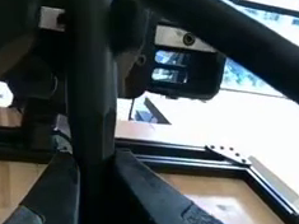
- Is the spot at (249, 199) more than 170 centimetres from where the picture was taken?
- No.
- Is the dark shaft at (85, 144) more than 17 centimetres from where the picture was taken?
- No.
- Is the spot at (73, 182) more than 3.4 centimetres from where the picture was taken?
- Yes.
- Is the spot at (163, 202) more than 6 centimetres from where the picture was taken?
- Yes.
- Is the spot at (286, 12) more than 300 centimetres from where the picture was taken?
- Yes.
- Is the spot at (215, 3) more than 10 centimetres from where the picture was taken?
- No.
